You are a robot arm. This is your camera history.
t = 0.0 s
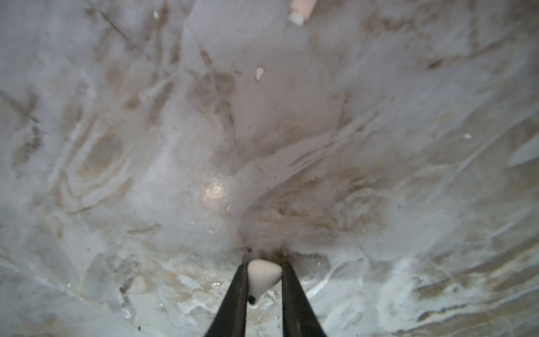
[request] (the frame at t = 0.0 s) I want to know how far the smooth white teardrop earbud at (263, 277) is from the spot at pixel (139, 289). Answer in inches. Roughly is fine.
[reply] 3
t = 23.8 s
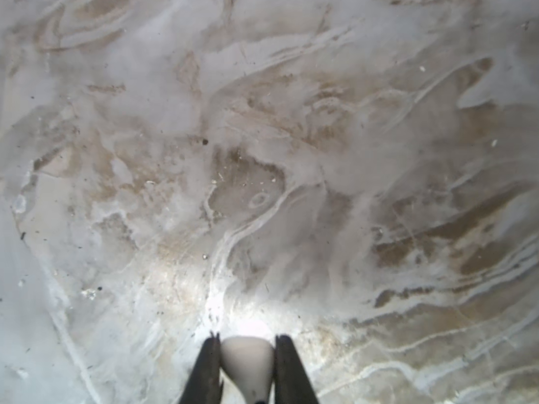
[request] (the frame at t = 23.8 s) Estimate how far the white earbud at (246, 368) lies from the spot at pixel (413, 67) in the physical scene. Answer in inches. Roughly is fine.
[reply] 5
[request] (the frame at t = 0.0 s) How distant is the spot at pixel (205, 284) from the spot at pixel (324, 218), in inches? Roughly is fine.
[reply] 3
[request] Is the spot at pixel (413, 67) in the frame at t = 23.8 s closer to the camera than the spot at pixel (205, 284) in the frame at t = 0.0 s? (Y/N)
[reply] N
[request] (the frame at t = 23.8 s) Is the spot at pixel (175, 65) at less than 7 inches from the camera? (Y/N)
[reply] Y
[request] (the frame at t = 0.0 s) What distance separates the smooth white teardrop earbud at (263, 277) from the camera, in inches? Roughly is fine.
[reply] 4
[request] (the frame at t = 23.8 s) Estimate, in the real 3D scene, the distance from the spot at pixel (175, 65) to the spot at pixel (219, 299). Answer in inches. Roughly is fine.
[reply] 4
